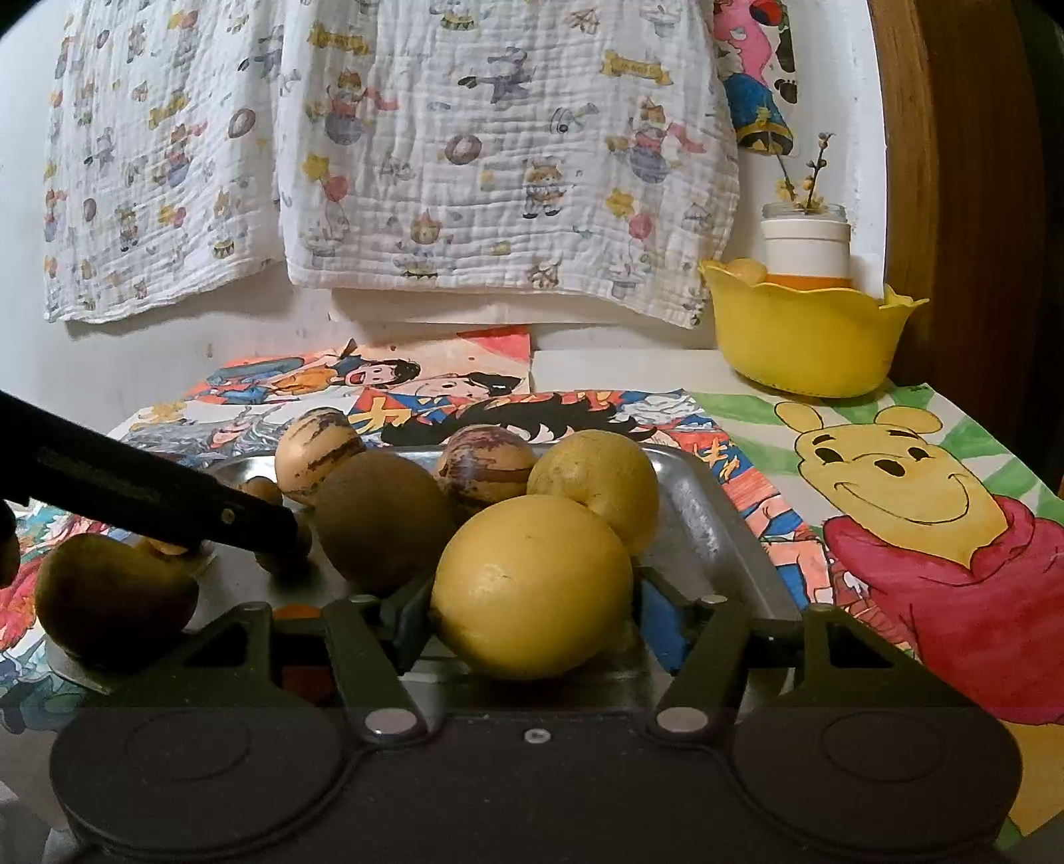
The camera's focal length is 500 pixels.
the large yellow lemon near x=533, y=580 width, estimated (centimeters): 5.3
camera proximity the dark brown fruit near x=382, y=514 vs the white-capped jar: dark brown fruit
distance the large yellow lemon near x=533, y=580 to the white-capped jar near x=806, y=247 (centimeters): 36.8
